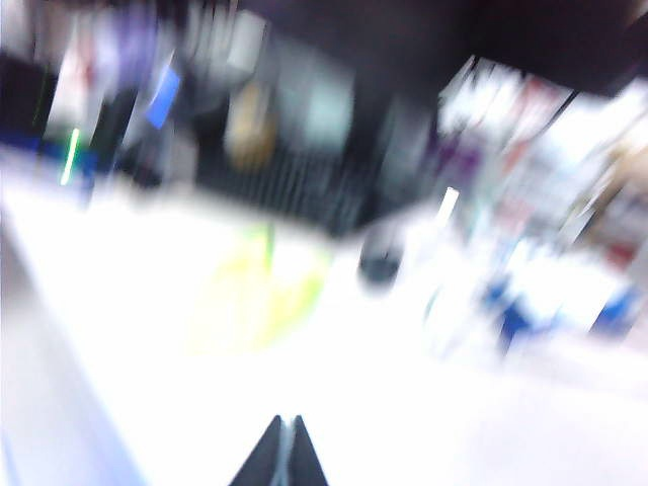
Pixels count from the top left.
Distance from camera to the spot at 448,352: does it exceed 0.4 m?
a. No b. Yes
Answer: b
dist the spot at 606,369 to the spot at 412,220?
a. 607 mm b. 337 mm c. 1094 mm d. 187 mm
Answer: b
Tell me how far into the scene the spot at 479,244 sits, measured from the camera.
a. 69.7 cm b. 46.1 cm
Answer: a
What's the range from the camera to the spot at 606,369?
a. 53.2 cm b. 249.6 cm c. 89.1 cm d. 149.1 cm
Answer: a
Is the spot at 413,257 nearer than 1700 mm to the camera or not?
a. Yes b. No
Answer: a
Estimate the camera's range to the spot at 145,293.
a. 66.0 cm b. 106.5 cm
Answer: a
